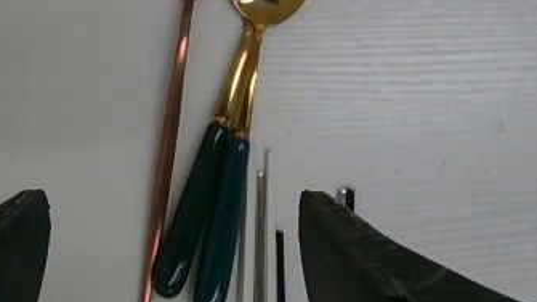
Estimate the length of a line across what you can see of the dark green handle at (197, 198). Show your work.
Physical size ≈ 8.2 cm
Endpoints: (161, 294), (225, 126)
Apparent size = √((225 - 161)² + (294 - 126)²) = 180 px
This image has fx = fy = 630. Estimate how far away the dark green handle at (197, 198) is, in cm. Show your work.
Distance from the camera = focal length · physical size / apparent size = 630 · 8.2 / 180 = 28.7 cm
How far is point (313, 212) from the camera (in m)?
0.134
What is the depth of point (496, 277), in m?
0.295
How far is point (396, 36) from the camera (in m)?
0.302
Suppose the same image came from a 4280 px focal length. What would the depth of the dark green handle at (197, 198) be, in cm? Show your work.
Distance from the camera = focal length · physical size / apparent size = 4280 · 8.2 / 180 = 195.0 cm
